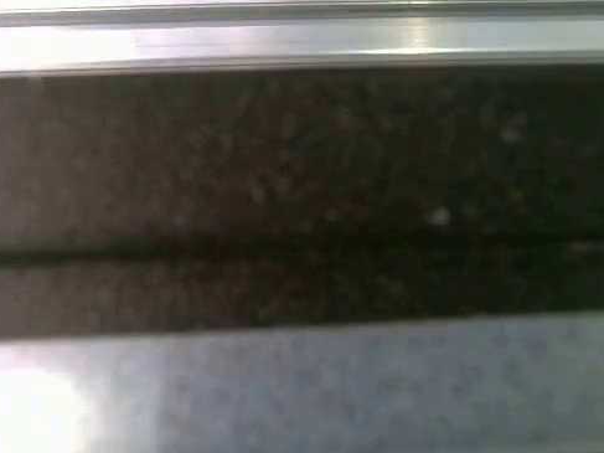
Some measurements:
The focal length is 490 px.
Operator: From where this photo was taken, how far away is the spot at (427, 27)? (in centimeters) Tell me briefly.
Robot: The spot at (427, 27) is at a depth of 21.0cm.
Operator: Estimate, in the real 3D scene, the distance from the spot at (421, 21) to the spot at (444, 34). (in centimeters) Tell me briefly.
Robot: The spot at (421, 21) and the spot at (444, 34) are 1.2cm apart.
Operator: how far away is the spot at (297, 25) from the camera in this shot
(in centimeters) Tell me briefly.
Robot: Looking through the camera, the spot at (297, 25) is about 20.3cm away.
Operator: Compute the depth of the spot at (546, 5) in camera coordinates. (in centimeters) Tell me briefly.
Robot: From the lens, the spot at (546, 5) is about 21.5cm away.
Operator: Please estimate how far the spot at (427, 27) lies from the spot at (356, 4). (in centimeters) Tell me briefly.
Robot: The segment joining the spot at (427, 27) and the spot at (356, 4) has a length of 3.2cm.
